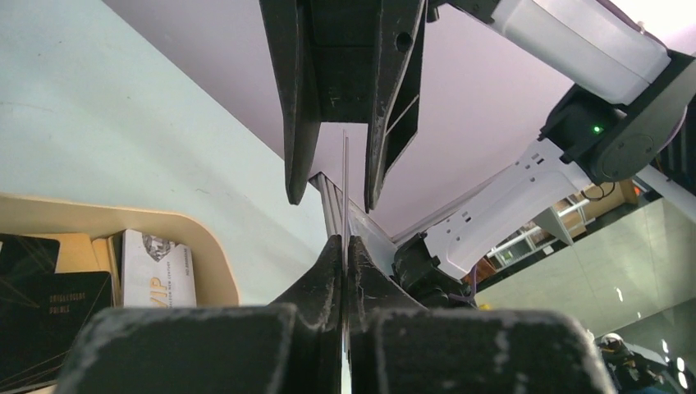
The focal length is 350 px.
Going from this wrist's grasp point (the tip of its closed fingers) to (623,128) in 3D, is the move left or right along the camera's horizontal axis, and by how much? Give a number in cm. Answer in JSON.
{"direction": "right", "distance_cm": 26.2}

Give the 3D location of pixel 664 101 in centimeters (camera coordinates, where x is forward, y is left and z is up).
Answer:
(31.7, -28.5, 8.8)

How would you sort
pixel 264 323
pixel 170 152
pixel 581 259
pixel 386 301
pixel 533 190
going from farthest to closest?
pixel 581 259 → pixel 533 190 → pixel 170 152 → pixel 386 301 → pixel 264 323

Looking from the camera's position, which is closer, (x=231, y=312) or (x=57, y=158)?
(x=231, y=312)

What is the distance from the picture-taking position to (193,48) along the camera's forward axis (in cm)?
53.4

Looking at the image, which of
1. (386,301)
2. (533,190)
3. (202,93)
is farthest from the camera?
(202,93)

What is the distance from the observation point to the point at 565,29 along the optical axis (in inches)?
11.08

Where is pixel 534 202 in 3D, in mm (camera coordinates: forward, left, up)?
(400, -211, -5)

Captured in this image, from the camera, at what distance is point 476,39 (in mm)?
602

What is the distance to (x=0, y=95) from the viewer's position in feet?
0.820

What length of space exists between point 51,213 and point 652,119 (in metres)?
0.477

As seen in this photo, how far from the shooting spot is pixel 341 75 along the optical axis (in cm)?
20.5

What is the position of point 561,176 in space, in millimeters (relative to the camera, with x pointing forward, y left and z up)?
(381, -230, 23)

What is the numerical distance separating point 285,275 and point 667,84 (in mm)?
421

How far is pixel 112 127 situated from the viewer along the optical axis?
0.320 m

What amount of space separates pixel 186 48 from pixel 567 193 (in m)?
0.557

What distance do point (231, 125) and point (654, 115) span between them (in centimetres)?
49.8

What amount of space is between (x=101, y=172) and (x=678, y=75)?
49.5cm

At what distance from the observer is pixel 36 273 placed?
185mm

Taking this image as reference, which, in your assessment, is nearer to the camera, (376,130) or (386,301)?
(386,301)

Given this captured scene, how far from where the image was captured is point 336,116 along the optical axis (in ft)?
0.738

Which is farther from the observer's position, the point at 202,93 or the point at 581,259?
the point at 581,259

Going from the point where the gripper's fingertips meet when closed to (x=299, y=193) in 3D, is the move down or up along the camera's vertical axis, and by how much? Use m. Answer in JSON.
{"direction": "up", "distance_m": 0.020}

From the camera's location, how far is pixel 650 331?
3.809 meters

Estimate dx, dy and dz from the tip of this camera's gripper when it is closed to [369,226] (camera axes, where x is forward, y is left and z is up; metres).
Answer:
(0.645, -0.046, -0.045)

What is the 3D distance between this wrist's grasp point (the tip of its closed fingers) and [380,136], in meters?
0.053
